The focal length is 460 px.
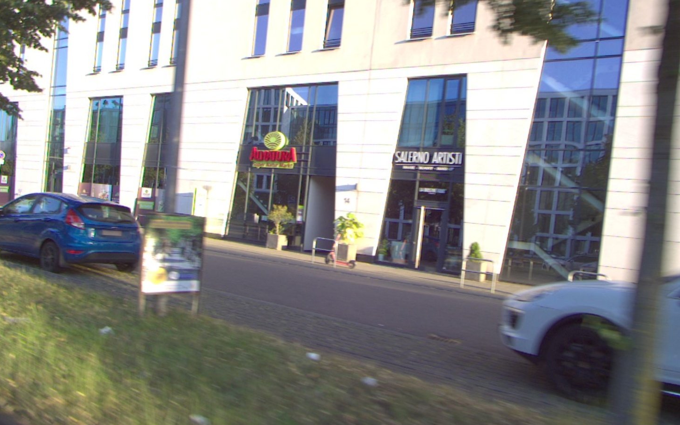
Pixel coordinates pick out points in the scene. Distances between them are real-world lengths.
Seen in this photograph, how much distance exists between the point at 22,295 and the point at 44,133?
2889 cm

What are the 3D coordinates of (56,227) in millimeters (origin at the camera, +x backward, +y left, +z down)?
(-8492, 5110, 280)

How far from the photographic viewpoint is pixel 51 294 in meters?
5.99

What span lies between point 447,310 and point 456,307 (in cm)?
47

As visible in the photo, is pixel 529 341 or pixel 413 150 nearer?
pixel 529 341

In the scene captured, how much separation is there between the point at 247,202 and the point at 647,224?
19.6 m

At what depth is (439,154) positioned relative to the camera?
659 inches

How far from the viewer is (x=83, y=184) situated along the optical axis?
2777 centimetres

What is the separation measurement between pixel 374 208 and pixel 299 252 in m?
3.84

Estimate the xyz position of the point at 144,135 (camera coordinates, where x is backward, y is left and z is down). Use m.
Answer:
(-25.13, 10.34, -3.92)

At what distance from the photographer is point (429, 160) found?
55.7ft

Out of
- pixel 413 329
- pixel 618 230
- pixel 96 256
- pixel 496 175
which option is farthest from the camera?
pixel 496 175

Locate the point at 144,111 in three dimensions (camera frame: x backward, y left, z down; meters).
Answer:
(-25.16, 10.37, -5.11)

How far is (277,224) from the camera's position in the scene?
19530 mm

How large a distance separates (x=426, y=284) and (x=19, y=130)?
101ft

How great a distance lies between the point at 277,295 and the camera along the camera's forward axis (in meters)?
9.14

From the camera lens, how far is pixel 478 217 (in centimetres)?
1580

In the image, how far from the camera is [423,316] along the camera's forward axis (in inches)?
337

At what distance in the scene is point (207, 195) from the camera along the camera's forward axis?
22.4m

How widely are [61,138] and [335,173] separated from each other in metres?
21.2

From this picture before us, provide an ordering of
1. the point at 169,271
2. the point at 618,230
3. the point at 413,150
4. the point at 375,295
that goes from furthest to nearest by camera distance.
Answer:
the point at 413,150 > the point at 618,230 > the point at 375,295 > the point at 169,271

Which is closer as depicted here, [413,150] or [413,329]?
[413,329]
